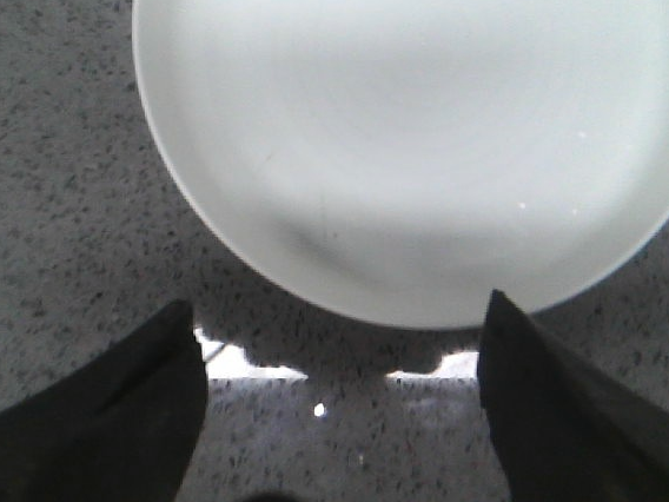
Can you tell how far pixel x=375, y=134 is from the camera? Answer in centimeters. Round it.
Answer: 19 centimeters
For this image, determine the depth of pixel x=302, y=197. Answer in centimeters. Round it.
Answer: 20 centimeters
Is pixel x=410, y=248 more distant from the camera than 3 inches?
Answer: Yes
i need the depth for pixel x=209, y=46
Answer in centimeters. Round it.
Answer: 19 centimeters
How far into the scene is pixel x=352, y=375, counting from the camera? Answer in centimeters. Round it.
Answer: 20 centimeters
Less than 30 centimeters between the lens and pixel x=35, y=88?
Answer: Yes
